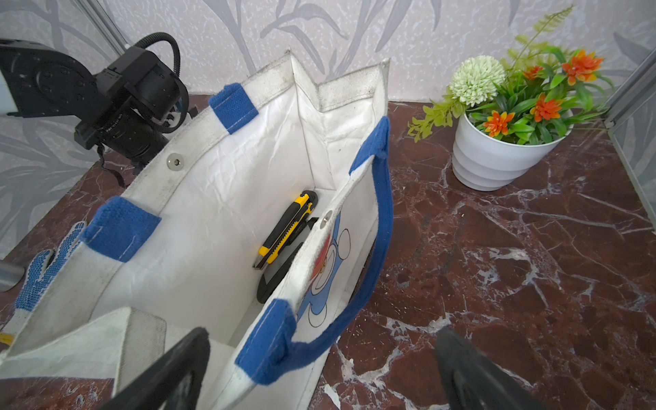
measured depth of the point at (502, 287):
0.316 meters.
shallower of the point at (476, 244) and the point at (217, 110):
The point at (217, 110).
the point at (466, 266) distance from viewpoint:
0.338 meters.
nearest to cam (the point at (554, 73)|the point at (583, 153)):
The point at (554, 73).
